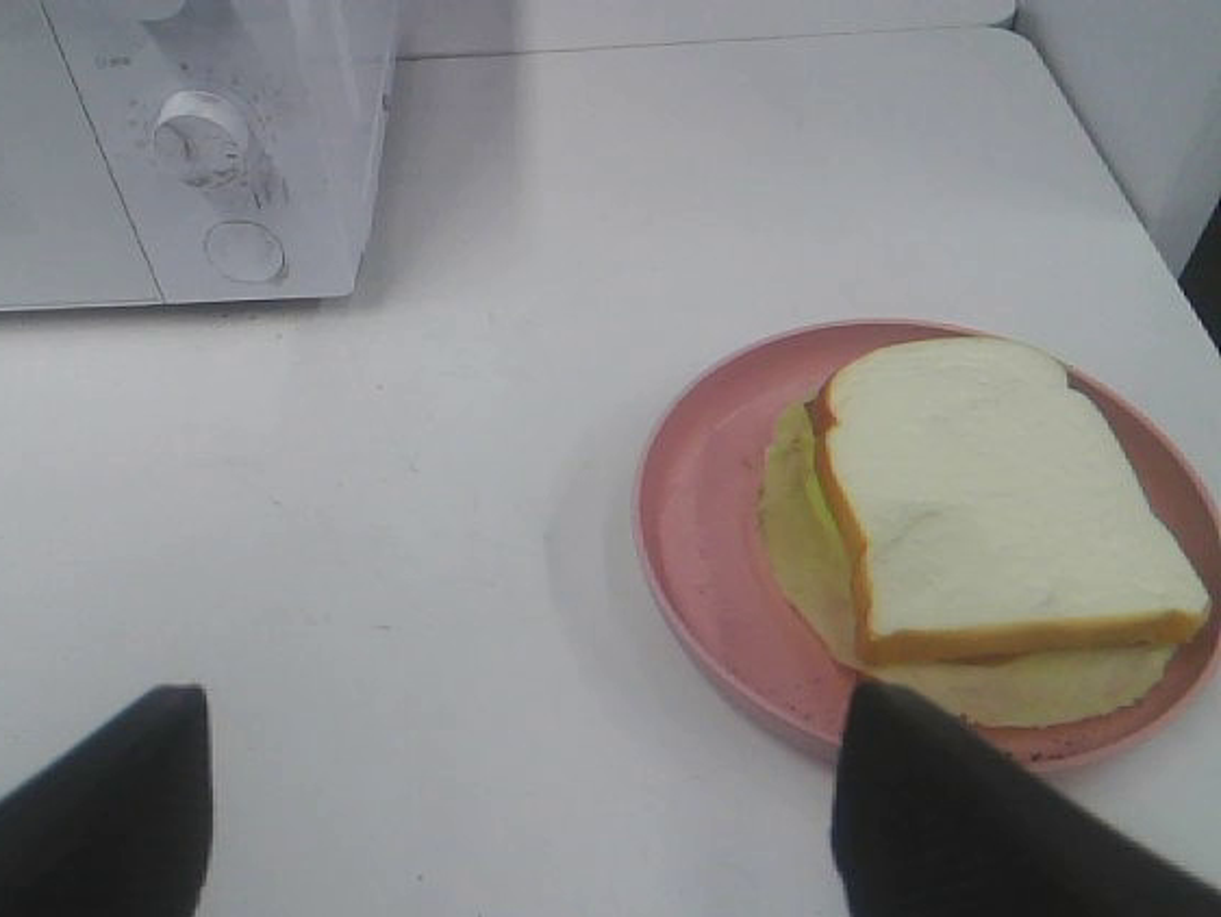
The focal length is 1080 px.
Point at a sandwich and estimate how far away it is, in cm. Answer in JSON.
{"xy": [963, 533], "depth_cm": 36.4}
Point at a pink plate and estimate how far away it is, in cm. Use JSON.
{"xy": [731, 618], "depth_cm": 40.5}
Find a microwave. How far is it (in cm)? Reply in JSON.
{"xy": [40, 153], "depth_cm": 46.1}
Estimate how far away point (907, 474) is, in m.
0.384
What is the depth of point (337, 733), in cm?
39.0
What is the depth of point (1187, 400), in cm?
46.4
